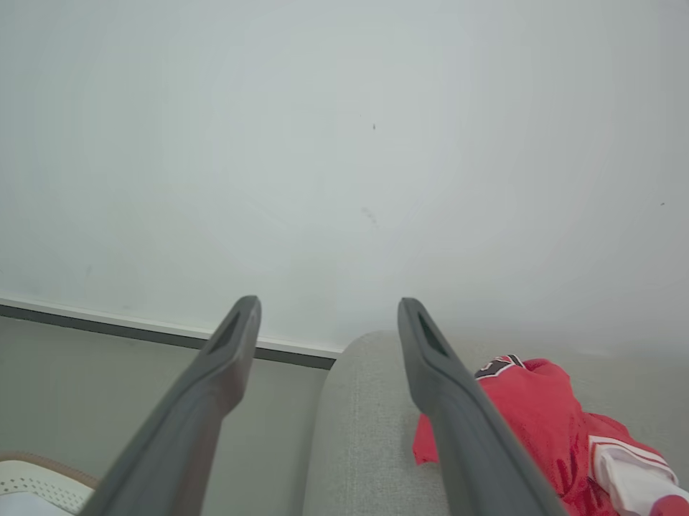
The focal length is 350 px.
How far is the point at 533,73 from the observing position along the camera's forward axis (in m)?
0.57

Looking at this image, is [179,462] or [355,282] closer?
[179,462]

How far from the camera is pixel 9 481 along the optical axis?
465 millimetres

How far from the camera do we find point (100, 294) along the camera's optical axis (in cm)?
83.5

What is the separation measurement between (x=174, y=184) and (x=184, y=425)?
726mm

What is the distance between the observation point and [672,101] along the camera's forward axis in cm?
56.5

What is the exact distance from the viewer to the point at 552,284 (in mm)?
728

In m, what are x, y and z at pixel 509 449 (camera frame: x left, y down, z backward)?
(-0.030, 0.035, -0.062)

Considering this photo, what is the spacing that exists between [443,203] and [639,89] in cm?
34.1

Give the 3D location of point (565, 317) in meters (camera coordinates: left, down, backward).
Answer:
(-0.476, 0.128, -0.760)

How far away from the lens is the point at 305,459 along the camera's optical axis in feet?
2.19

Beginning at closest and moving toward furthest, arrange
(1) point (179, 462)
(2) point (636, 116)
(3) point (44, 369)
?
(1) point (179, 462)
(2) point (636, 116)
(3) point (44, 369)

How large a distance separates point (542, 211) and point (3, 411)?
3.753ft

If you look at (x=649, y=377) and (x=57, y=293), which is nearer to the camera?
(x=649, y=377)

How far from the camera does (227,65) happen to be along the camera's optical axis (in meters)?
0.60

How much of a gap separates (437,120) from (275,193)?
1.046 feet

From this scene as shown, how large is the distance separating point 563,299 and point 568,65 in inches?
17.28

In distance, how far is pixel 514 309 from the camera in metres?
0.76

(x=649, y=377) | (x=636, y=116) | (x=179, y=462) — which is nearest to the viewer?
(x=179, y=462)

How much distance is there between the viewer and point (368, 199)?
682mm

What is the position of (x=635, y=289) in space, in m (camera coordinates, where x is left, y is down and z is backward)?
(-0.593, 0.063, -0.715)

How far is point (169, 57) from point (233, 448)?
0.73 meters
